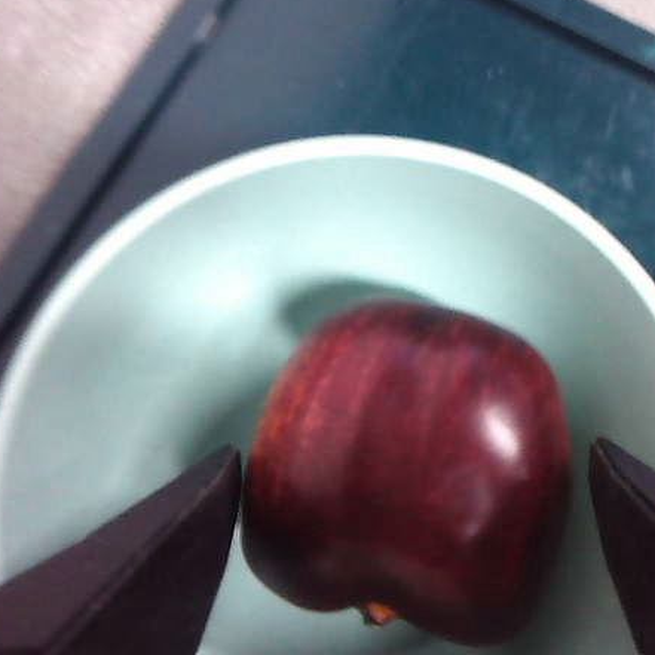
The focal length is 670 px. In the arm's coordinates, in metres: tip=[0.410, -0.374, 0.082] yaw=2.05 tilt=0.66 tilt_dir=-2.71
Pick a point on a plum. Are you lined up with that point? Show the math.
Plum: at (410, 470)
Going straight down, the gripper lands at: (423, 461)
Gap right in the image ≈ -0.003 m
Gap up in the image ≈ -0.003 m
Image right, in the arm's axes = (cos(yaw), sin(yaw)) = (cos(2.05), sin(2.05)) = (-0.461, 0.887)
Image up, in the arm's axes = (-sin(yaw), cos(yaw)) = (-0.887, -0.461)
Move = gap right × image right + gap up × image up = -0.003 × (-0.461, 0.887) + (-0.003) × (-0.887, -0.461) = (0.004, -0.001) m
New position = tip + move = (0.410, -0.374) + (0.004, -0.001) = (0.414, -0.375) m
Length of the move = √(0.004² + (-0.001)²) = 0.004 m
Lined up (within 0.02 m)? 0.004 < 0.02, so yes
